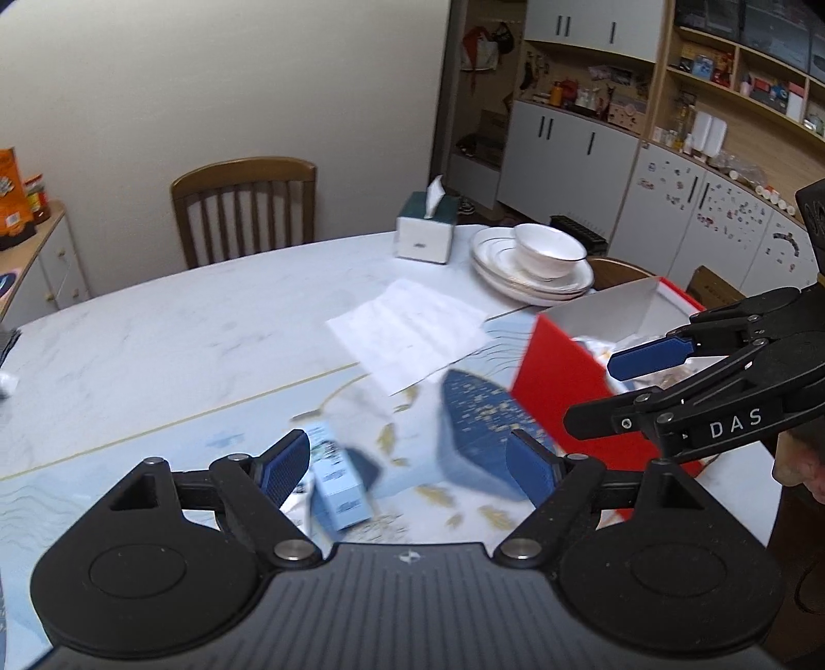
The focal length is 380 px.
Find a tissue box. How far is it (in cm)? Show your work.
Location: (422, 238)
Edges: (396, 222), (453, 231)
Apparent size = sqrt((453 - 396)^2 + (231 - 222)^2) = 58 px
Real size: about 8.6 cm
Distance from the camera = focal length * real size / apparent size = 380 * 8.6 / 58 = 56.3 cm
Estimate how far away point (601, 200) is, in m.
1.91
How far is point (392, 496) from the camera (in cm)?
28.9
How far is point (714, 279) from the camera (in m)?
1.38
